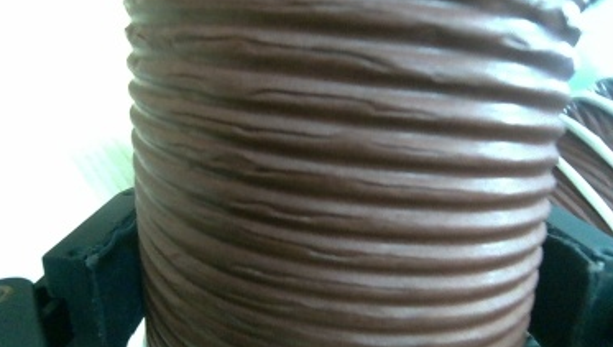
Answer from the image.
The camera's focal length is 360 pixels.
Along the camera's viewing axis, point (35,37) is 20 centimetres out.
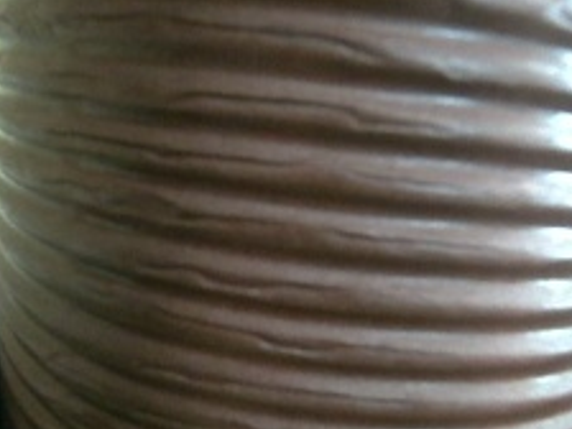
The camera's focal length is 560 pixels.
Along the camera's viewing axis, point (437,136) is 5 centimetres out.
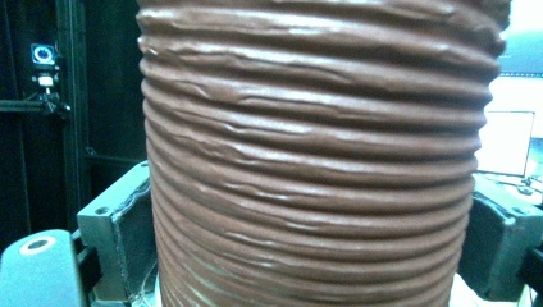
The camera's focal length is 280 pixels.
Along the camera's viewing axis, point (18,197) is 112 centimetres out.
